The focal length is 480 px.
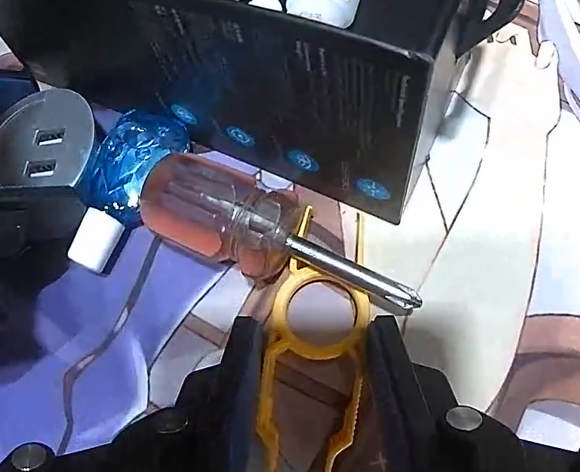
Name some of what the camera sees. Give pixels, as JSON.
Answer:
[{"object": "clear-handled screwdriver", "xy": [245, 220]}]

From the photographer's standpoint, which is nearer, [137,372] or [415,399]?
[415,399]

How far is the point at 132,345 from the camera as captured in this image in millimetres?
139

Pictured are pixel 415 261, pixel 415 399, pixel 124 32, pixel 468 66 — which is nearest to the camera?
pixel 415 399

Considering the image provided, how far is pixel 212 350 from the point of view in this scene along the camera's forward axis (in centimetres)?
13.5

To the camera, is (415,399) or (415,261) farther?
(415,261)

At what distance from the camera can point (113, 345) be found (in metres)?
0.139

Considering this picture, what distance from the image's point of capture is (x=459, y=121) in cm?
15.3

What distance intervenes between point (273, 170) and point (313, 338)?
54mm

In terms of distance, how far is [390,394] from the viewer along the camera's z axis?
0.296 feet

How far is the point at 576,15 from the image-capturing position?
0.546ft

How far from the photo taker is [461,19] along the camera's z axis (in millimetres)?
92

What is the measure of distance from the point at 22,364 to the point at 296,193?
4.38 inches

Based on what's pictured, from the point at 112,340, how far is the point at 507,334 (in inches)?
4.73

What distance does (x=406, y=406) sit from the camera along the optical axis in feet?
0.277

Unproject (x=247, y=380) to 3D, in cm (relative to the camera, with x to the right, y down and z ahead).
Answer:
(-0.9, 2.9, 9.3)

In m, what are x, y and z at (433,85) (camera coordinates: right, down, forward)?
(0.028, -0.029, 0.087)

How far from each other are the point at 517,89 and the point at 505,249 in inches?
2.54
